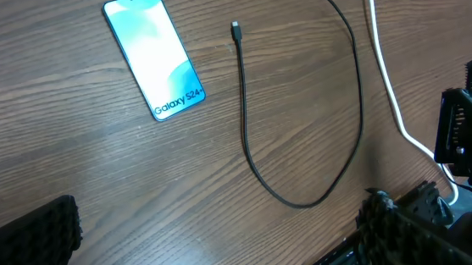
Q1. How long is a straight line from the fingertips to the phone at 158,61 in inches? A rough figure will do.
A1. 11 inches

